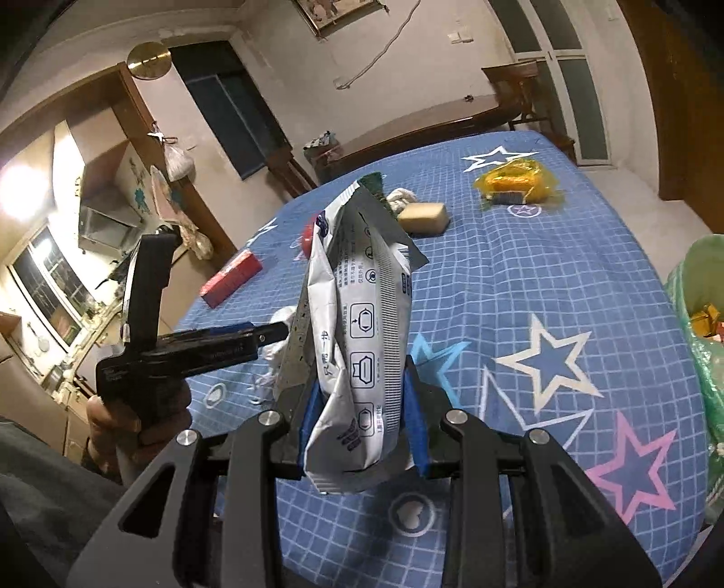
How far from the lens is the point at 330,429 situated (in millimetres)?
79

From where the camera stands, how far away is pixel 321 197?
2.223ft

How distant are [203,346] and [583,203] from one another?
1.254 feet

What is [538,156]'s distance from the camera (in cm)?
35.3

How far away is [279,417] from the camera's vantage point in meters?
0.072

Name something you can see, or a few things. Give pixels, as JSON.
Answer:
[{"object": "mask", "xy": [283, 317]}, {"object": "green trash bag", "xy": [697, 317]}]

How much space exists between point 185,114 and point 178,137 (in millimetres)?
210

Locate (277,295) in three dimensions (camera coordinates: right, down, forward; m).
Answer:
(-0.119, -0.005, 0.368)

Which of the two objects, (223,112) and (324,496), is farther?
(223,112)

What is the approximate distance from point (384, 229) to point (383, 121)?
232.0cm

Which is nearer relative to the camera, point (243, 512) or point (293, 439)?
point (243, 512)

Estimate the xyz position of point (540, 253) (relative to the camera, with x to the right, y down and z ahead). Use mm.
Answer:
(156, -41, 208)

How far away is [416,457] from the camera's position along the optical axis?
6.6 cm

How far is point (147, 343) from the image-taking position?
0.475 ft

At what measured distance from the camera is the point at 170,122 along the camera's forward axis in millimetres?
1122

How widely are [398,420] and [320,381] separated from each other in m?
0.032

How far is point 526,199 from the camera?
268 mm

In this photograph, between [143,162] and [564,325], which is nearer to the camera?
[564,325]
